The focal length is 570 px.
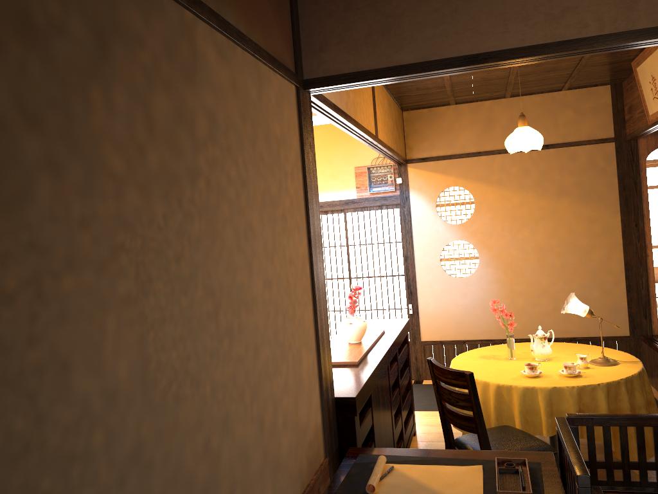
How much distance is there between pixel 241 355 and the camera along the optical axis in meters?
1.80

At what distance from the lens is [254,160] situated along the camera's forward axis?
203 centimetres

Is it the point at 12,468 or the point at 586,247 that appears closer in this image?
the point at 12,468

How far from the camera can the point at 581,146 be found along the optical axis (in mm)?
5951

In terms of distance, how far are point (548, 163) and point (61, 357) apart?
5.81m

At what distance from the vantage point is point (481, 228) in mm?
6229

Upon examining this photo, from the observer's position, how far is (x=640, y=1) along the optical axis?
90.3 inches

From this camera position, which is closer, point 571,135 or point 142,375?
point 142,375

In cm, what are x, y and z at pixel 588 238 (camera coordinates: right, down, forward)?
(272, 9, 596)

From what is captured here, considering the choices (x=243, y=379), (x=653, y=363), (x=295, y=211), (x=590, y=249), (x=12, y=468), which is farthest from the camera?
(x=590, y=249)

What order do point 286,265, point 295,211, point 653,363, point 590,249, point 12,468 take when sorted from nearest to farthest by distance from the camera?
1. point 12,468
2. point 286,265
3. point 295,211
4. point 653,363
5. point 590,249

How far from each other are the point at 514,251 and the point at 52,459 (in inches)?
225

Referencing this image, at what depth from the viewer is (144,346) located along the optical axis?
4.26 ft

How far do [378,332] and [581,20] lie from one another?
2.58m

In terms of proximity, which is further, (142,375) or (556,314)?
(556,314)

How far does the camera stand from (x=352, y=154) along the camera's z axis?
658 cm

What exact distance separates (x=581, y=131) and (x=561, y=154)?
0.30 m

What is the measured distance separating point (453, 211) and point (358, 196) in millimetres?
10919

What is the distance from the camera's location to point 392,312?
8271 millimetres

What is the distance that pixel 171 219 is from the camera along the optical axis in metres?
1.46

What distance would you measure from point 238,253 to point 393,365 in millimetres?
2491

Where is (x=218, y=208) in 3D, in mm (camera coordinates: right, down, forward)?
(-333, -68, 1723)

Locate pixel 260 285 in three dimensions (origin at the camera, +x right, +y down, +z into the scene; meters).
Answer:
(-0.24, 0.19, 2.00)
